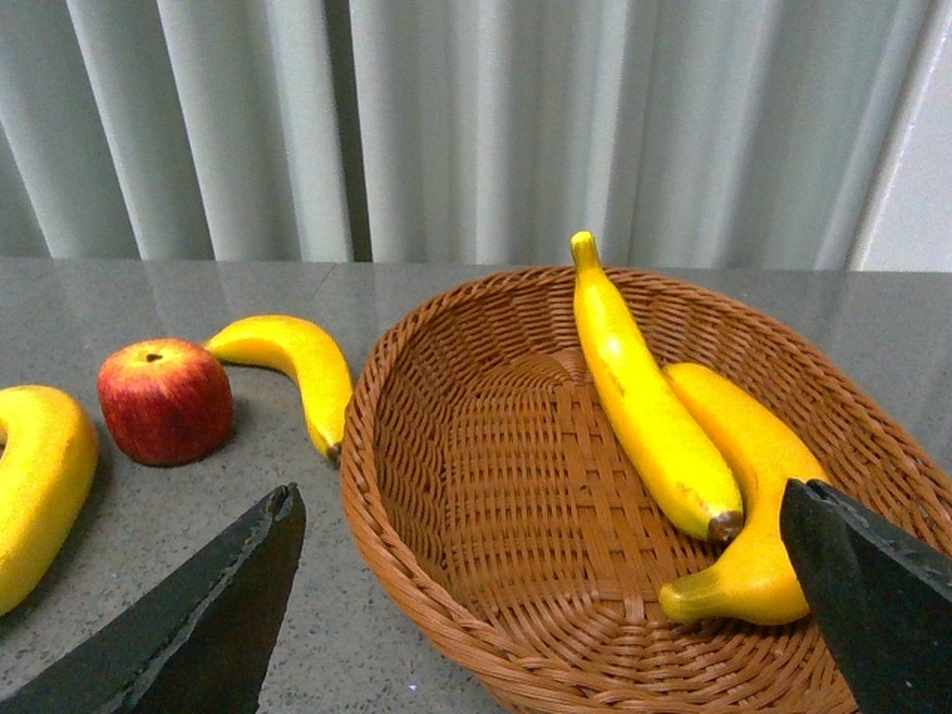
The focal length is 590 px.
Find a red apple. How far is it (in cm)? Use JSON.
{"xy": [164, 387], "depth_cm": 32.4}
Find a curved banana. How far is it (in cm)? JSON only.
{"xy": [292, 345], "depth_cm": 40.6}
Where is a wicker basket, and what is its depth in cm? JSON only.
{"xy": [503, 519], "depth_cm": 29.8}
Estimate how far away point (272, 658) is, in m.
0.245
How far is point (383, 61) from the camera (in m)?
0.552
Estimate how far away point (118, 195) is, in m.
0.650
